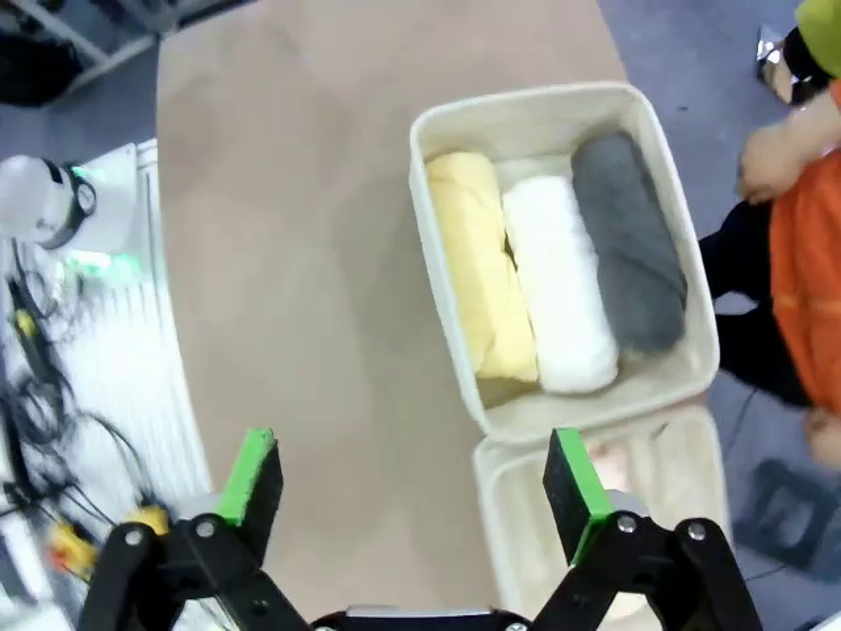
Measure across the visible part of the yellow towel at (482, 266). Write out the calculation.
Actual size ≈ 21.5 cm
Edges: (456, 152), (508, 378)
Apparent size = √((508 − 456)² + (378 − 152)²) = 232 px
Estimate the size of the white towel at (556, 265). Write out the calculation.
Actual size ≈ 20.3 cm
Edges: (537, 178), (584, 391)
Apparent size = √((584 − 537)² + (391 − 178)²) = 218 px
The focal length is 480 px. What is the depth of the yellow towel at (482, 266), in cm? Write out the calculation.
Distance = focal length × actual size ÷ apparent size = 480 × 21.5 ÷ 232 = 44.5 cm
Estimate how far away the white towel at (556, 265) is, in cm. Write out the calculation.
Distance = focal length × actual size ÷ apparent size = 480 × 20.3 ÷ 218 = 44.7 cm
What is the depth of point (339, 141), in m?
0.509
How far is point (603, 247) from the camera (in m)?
0.400
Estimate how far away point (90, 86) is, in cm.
142.3
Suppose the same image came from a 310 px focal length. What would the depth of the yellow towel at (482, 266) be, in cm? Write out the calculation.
Distance = focal length × actual size ÷ apparent size = 310 × 21.5 ÷ 232 = 28.7 cm
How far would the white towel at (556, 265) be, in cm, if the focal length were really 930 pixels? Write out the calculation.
Distance = focal length × actual size ÷ apparent size = 930 × 20.3 ÷ 218 = 86.6 cm
